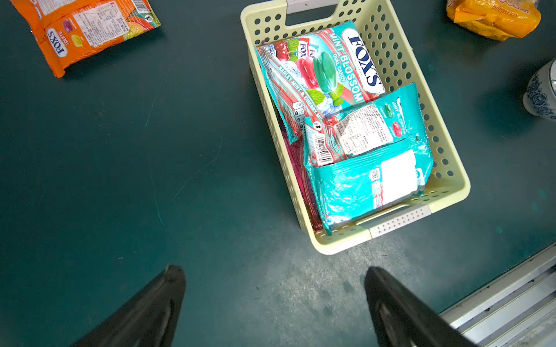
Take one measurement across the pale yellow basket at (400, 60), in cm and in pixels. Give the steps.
Physical size ≈ 29.0 cm
Edge pixels: (308, 22), (395, 228)
Apparent size = sqrt((395 - 308)^2 + (228 - 22)^2) = 224 px
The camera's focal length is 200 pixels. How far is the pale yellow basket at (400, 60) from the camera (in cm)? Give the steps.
Depth = focal length * physical size / apparent size = 200 * 29.0 / 224 = 25.9 cm
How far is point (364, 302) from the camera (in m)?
0.277
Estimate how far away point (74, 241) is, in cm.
25.2
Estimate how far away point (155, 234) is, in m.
0.263
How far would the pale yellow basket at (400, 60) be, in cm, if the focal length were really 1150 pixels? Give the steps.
Depth = focal length * physical size / apparent size = 1150 * 29.0 / 224 = 148.9 cm
